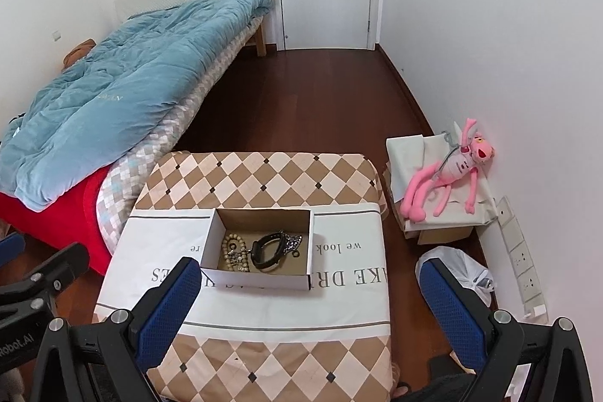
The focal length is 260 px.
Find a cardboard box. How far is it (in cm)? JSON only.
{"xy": [251, 224], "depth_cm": 49.1}
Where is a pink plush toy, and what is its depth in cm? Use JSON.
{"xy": [474, 151], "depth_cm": 76.6}
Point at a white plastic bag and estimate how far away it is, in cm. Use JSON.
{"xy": [472, 274], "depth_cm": 67.9}
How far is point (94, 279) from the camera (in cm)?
83.4
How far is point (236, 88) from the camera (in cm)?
182.0
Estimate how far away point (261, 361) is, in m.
0.345
